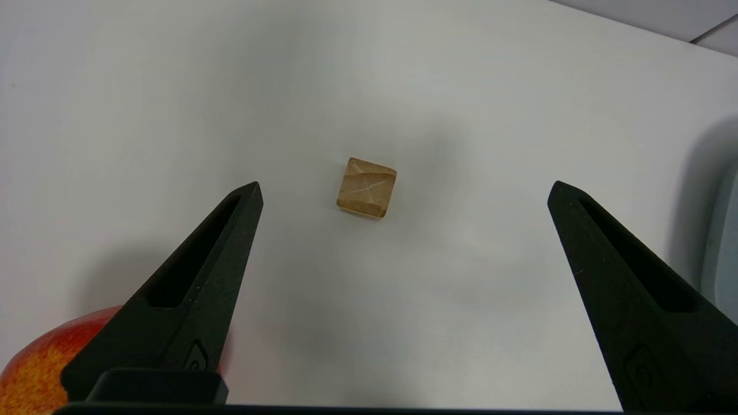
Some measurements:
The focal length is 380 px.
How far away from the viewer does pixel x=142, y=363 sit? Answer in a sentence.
Its depth is about 6.0 centimeters.
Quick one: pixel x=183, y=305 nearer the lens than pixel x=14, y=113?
yes
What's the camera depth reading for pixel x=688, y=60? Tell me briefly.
Depth: 22.4 centimeters.
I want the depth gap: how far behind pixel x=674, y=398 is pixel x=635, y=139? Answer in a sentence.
I'd say 15.6 centimeters.
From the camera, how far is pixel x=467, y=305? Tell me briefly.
Maybe 21.0 centimeters.
